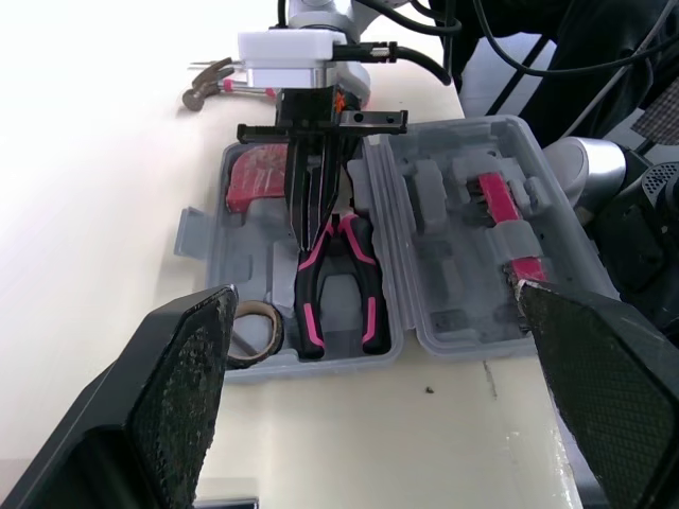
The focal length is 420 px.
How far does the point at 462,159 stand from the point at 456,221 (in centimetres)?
5.7

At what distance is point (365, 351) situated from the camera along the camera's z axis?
0.231m

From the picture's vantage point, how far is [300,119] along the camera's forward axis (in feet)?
0.775

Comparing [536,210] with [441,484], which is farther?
[536,210]

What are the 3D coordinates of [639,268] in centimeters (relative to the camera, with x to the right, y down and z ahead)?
(22.0, 0.8, 30.9)

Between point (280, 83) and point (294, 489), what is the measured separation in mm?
191

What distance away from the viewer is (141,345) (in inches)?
2.61

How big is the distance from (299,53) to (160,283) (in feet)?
0.540

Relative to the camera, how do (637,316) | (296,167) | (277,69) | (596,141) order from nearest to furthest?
(637,316) → (277,69) → (296,167) → (596,141)

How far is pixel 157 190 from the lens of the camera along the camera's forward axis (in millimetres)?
314

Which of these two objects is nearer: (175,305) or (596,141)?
(175,305)

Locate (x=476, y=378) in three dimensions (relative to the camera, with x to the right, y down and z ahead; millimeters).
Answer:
(71, 64, 222)

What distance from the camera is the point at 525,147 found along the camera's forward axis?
30.5 cm

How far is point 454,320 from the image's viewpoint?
23.2 centimetres

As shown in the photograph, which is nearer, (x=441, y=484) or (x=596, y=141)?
(x=441, y=484)

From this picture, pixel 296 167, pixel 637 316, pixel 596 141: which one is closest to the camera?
pixel 637 316

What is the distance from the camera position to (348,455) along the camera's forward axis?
20.4 cm

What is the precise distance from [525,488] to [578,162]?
297 mm

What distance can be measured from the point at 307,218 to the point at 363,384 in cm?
10.4

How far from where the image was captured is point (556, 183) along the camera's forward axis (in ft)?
0.918

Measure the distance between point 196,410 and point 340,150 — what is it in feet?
0.677

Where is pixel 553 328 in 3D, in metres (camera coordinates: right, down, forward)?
(0.044, 0.015, 0.087)

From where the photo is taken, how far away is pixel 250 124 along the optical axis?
0.356 m
